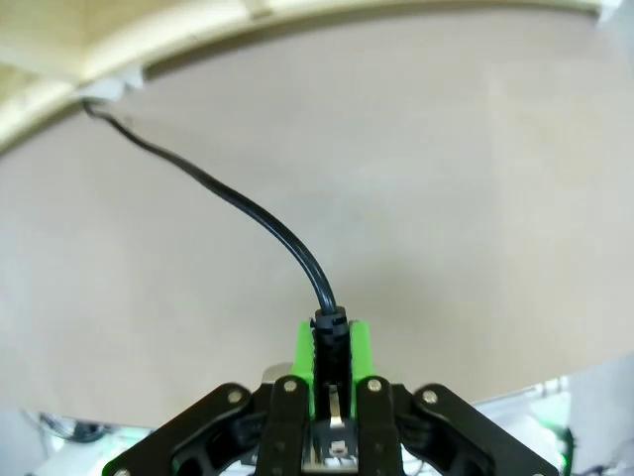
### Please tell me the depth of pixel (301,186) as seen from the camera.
0.327 m

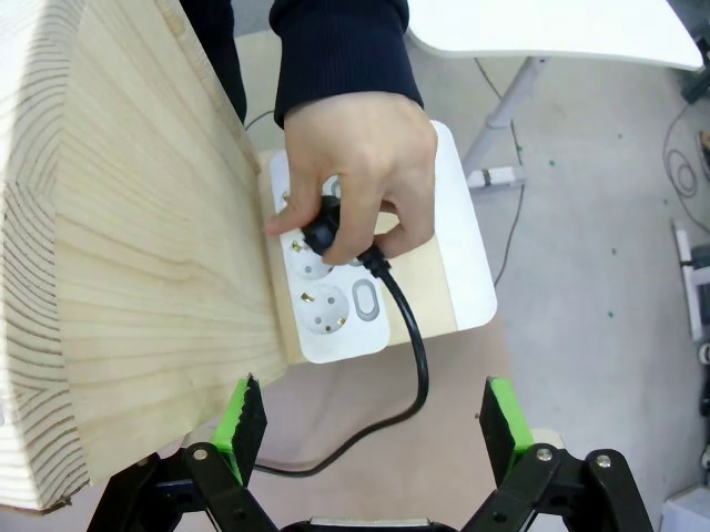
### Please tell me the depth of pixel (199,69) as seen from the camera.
0.194 m

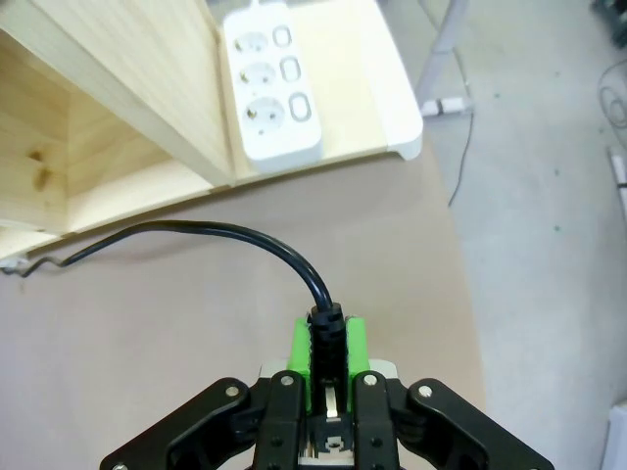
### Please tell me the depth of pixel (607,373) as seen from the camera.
1.150 m

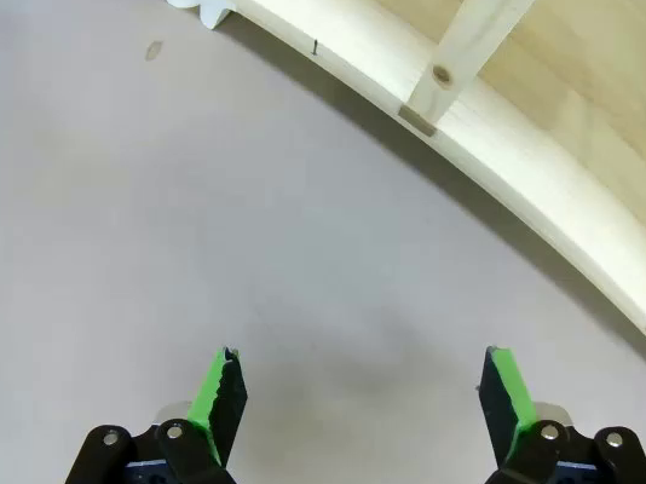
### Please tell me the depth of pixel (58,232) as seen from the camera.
0.245 m

